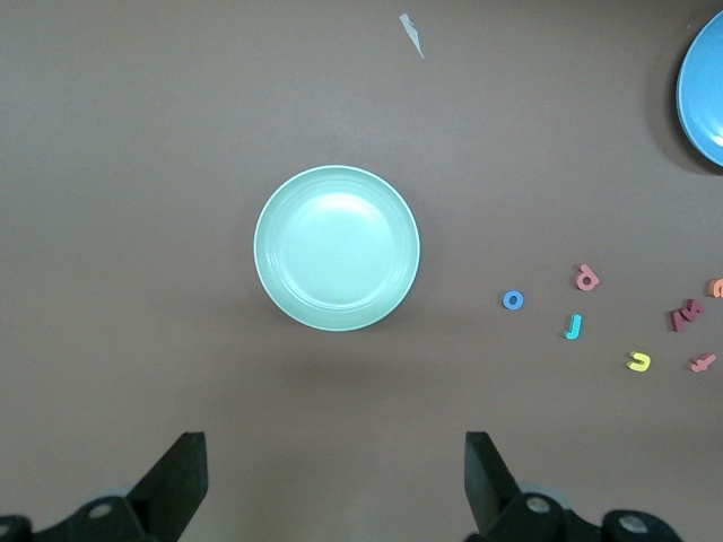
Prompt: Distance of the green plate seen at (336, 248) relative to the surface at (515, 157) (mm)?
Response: Approximately 247 mm

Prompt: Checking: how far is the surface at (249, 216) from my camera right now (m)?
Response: Approximately 0.539 m

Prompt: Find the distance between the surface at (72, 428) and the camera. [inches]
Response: Approximately 22.6 in

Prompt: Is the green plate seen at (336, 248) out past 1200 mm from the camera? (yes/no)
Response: No

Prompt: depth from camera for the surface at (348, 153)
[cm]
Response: Approximately 53.0 cm

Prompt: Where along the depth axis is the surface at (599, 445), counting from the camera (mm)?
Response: Approximately 588 mm

